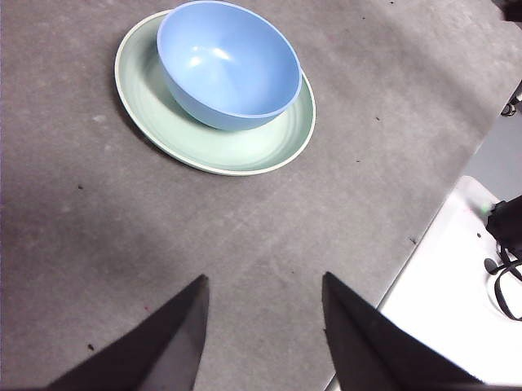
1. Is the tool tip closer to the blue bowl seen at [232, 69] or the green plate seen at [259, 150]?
the green plate
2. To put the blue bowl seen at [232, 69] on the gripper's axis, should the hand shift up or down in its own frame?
up
